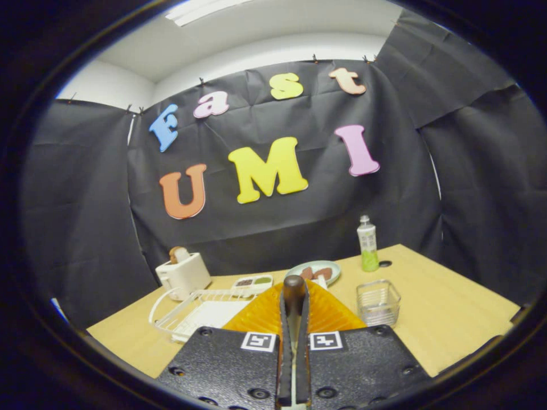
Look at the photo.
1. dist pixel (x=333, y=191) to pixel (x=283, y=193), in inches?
About 9.5in.
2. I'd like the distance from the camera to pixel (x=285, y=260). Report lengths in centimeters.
The depth is 88.0cm.
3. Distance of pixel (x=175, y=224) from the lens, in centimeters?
Roughly 93.8cm.
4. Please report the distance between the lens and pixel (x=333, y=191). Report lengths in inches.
Approximately 33.5in.
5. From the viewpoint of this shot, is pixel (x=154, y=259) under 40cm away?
No
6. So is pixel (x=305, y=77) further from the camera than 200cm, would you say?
No
